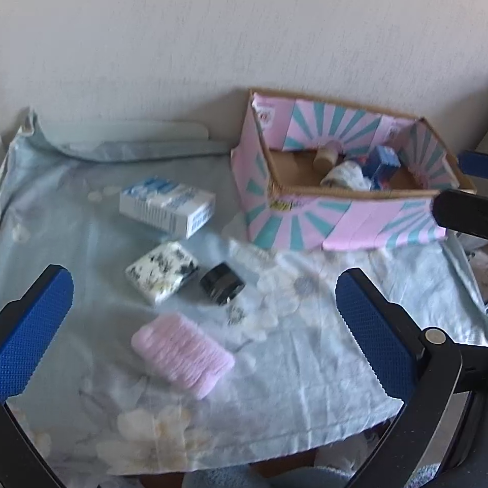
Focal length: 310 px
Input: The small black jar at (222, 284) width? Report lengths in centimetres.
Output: 3.8 centimetres or so.
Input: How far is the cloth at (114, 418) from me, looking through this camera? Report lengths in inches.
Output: Maybe 8.8 inches.
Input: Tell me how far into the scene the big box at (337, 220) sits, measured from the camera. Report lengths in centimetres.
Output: Looks like 31.9 centimetres.
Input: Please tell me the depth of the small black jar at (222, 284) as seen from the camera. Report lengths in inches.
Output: Roughly 12.1 inches from the viewpoint.
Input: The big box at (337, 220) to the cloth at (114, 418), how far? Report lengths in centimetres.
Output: Around 30.3 centimetres.
